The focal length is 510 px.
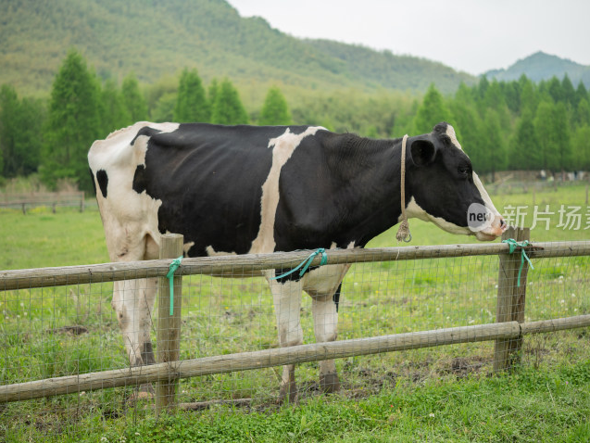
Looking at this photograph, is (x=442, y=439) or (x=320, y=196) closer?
(x=442, y=439)

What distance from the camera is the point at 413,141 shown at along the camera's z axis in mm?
4418

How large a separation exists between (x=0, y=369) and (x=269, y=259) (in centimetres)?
280

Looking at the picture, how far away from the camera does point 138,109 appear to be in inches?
1936

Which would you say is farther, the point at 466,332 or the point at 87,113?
the point at 87,113

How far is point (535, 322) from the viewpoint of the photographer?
4.99 m

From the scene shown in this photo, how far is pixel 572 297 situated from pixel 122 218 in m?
5.99

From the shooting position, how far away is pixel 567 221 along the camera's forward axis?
1309 cm

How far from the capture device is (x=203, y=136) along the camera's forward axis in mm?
5209

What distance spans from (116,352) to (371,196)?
330 centimetres

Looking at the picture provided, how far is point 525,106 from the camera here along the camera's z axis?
46444 mm

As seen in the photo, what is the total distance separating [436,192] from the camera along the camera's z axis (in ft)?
14.9

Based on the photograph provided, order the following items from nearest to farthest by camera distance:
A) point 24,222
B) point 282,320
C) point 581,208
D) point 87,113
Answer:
1. point 282,320
2. point 581,208
3. point 24,222
4. point 87,113

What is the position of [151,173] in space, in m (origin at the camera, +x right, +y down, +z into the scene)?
(-1.42, -0.47, 5.11)

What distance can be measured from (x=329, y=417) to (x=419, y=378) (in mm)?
1383

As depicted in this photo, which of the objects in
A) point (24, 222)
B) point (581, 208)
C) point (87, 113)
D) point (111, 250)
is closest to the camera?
point (111, 250)

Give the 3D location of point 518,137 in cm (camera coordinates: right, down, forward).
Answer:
(1730, -650, 3950)

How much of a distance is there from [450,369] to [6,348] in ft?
15.0

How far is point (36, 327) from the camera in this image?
6.60 m

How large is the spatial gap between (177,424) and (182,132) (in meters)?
2.84

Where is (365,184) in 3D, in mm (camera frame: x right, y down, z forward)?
(643, -334, 4673)

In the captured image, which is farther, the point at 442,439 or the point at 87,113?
the point at 87,113

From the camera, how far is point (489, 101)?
62.1 meters
